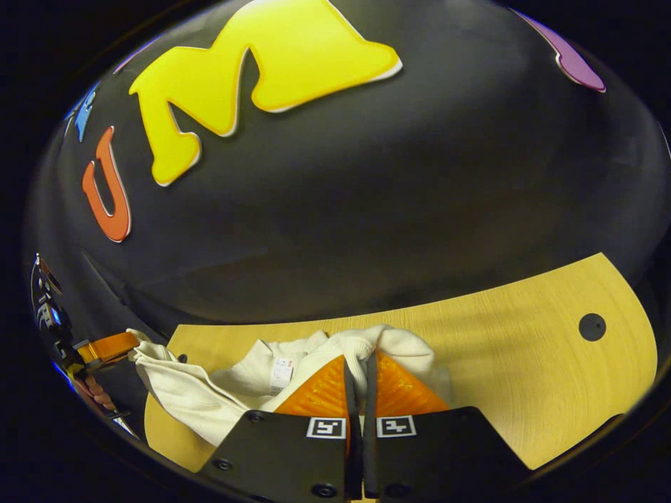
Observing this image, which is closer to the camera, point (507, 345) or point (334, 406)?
point (334, 406)

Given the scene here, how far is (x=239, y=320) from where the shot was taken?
479 mm

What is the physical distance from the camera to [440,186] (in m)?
0.225

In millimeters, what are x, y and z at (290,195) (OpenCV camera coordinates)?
(-55, -76, 262)

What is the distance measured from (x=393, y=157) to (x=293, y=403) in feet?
0.794

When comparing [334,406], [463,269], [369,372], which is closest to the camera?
[334,406]

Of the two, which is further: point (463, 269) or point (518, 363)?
point (463, 269)

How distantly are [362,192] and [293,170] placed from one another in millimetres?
83

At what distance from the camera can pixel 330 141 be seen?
0.701 ft

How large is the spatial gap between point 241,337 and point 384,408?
0.450 m

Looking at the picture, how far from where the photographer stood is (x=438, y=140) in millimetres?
191

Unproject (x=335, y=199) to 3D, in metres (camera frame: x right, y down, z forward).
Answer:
(0.000, -0.068, 0.257)

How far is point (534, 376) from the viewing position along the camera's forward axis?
15.3 centimetres

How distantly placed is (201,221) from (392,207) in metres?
0.281

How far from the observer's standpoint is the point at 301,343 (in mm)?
354

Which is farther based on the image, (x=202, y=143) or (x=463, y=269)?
(x=463, y=269)

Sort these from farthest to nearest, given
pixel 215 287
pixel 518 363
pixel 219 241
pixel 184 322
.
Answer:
1. pixel 184 322
2. pixel 215 287
3. pixel 219 241
4. pixel 518 363

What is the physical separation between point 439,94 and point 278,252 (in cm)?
30.3

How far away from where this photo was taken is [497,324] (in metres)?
0.247

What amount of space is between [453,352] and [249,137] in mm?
394

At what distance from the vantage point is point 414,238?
27.5cm

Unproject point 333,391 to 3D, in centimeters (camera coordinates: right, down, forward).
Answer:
(-0.3, 7.1, 8.6)

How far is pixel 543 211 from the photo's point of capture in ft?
0.692
